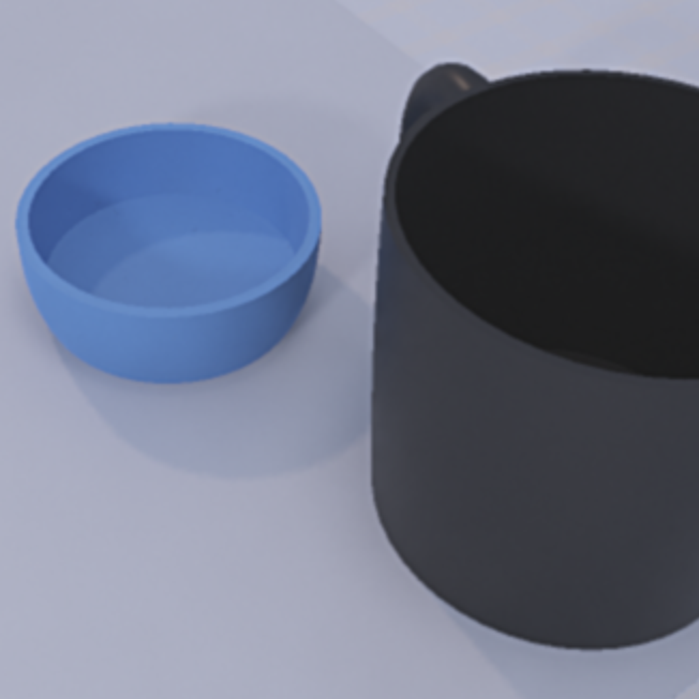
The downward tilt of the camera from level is 45°.
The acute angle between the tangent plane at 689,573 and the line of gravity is 4°.
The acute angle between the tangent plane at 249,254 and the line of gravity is 90°.
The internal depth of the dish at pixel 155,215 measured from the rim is 0.7 in.
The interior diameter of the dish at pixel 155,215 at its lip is 2.3 in.
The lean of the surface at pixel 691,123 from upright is 0°.
